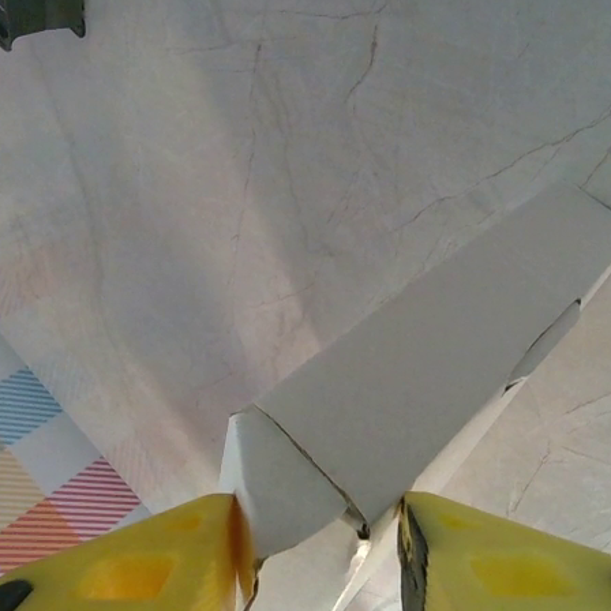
Reaching the slim white cardboard box located at (322, 458) means the fingers travel 0.0 inches to the right, 0.5 inches up and 0.1 inches forward.
